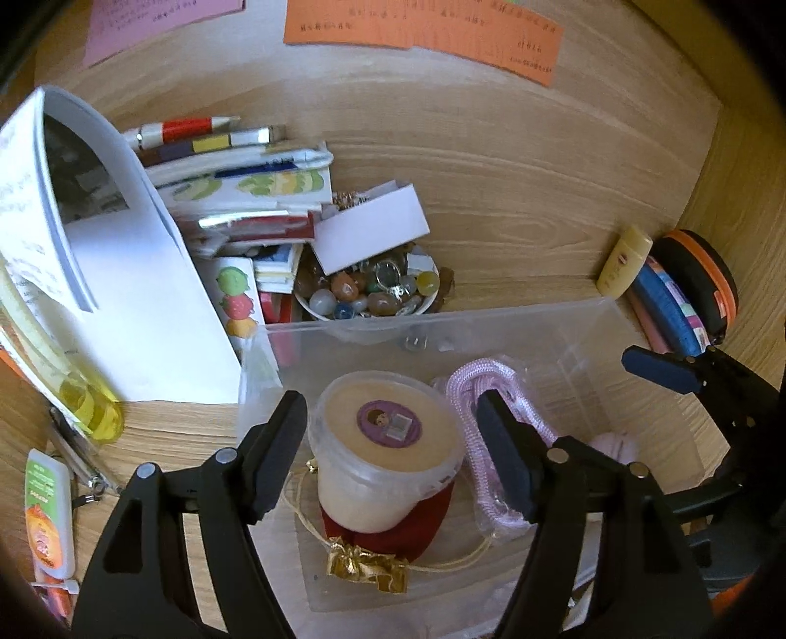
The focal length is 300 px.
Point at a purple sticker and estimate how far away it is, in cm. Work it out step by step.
Position in the image: (388, 424)
Opposite edges: (358, 413), (420, 435)
Apparent size = √((420 - 358)² + (435 - 413)²) = 66 px
Physical size ≈ 2.7 cm
Depth = focal length · physical size / apparent size = 300 · 2.7 / 66 = 12.3 cm
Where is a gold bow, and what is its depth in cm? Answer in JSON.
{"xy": [350, 562], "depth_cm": 11.7}
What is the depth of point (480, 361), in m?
0.199
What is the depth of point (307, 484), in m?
0.155
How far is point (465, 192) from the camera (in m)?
0.243
